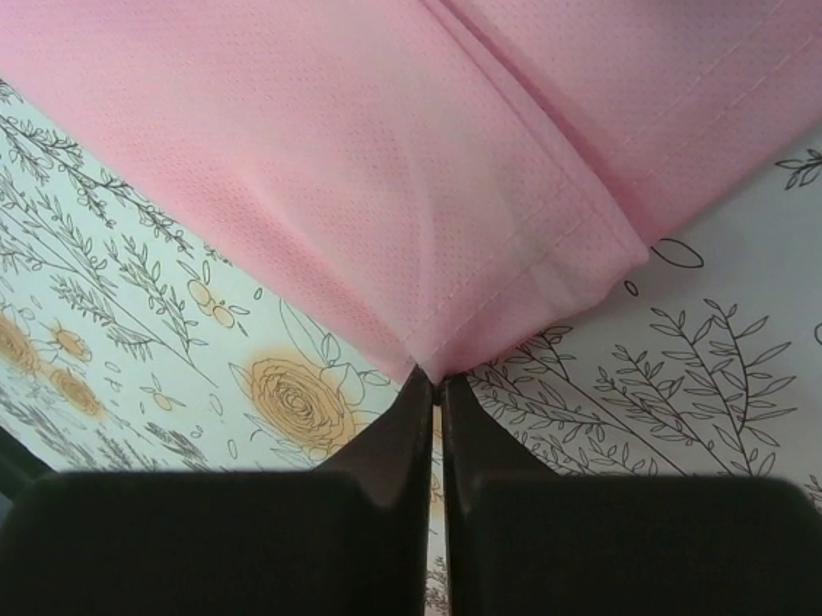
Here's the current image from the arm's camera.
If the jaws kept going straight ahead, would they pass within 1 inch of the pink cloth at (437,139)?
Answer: No.
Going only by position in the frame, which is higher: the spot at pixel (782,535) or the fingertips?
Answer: The fingertips.
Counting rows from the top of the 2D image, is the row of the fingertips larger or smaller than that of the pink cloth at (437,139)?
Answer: Larger.
